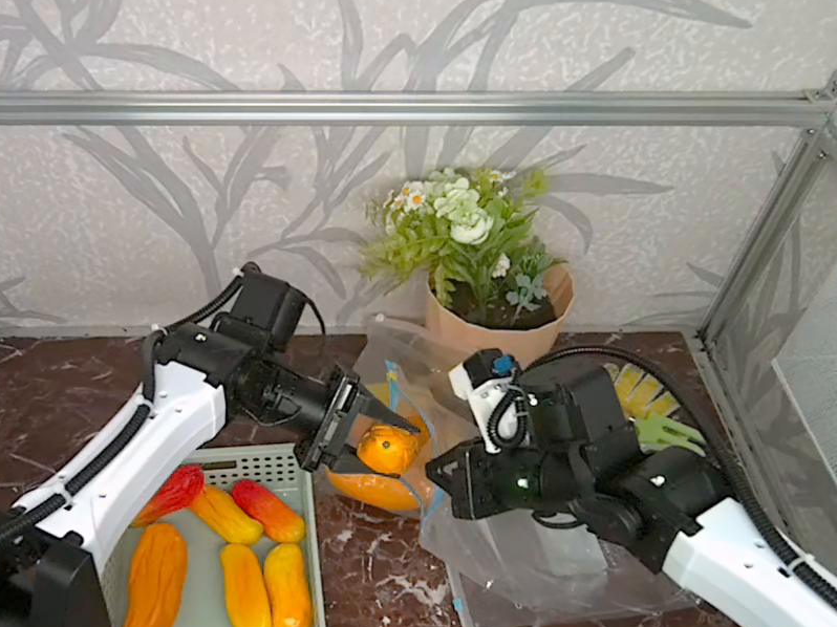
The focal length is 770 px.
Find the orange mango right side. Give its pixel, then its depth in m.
(285, 573), 0.914 m
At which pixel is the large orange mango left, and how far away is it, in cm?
(157, 566), 90.5 cm
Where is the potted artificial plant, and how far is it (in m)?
(466, 233), 0.923 m
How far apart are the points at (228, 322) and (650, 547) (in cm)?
39.1
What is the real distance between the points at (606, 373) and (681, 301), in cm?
74.7
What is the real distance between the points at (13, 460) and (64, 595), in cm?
66.3
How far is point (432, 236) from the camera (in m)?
0.951
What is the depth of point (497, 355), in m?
0.687
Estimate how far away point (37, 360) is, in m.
1.201
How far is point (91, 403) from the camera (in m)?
1.144
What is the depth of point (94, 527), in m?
0.509
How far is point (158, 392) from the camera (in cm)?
59.3
